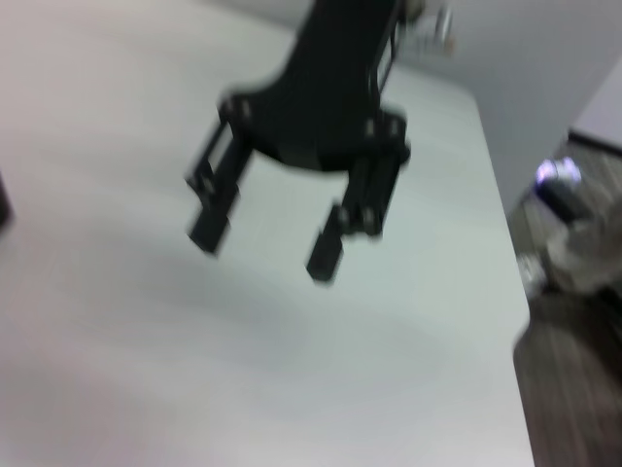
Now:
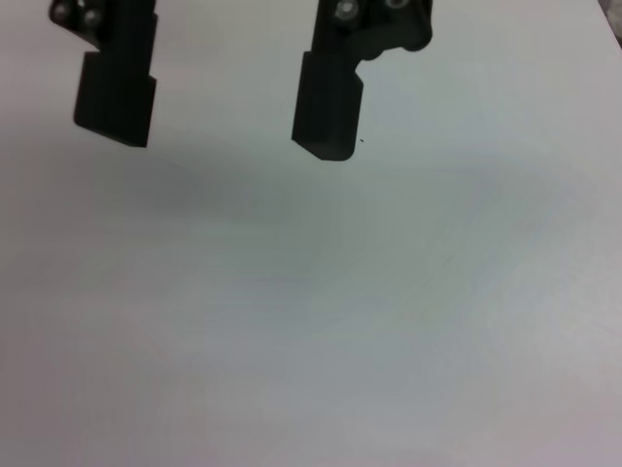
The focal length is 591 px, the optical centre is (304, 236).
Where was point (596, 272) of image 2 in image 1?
[467, 417]
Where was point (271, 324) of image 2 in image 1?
[242, 397]
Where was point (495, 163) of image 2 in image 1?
[414, 330]
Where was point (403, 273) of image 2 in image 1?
[338, 386]
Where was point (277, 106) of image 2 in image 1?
[275, 257]
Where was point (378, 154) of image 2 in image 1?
[337, 304]
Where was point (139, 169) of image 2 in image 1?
[175, 276]
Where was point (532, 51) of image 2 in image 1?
[454, 263]
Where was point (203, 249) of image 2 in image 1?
[207, 337]
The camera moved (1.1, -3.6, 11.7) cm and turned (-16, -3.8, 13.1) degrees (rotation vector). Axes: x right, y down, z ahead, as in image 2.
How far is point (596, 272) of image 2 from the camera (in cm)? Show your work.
Same point in image 1: (467, 417)
Lens distortion: small
With the camera's turn undone = (467, 417) rotated by (16, 3.8, -13.1) degrees = (521, 205)
Parallax in x = 521 - 596 = -75 px
Pixels from centre = 521 - 304 = 217 px
Depth = (focal length · move right - pixels from centre · move ahead) / parallax = (591 · 1.1 - 217 · 11.7) / (-75) = (650.1 - 2538.9) / (-75) = -1888.8 / (-75) = 25.2 cm
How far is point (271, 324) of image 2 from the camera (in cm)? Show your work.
Same point in image 1: (242, 397)
Lens distortion: small
With the camera's turn undone = (242, 397) rotated by (16, 3.8, -13.1) degrees = (301, 234)
Parallax in y = 234 - 324 = -90 px
Pixels from centre = 234 - 236 = -2 px
Depth = (focal length · move down - pixels from centre · move ahead) / parallax = (591 · (-3.6) - (-2) · 11.7) / (-90) = (-2127.6 - (-23.4)) / (-90) = -2104.2 / (-90) = 23.4 cm
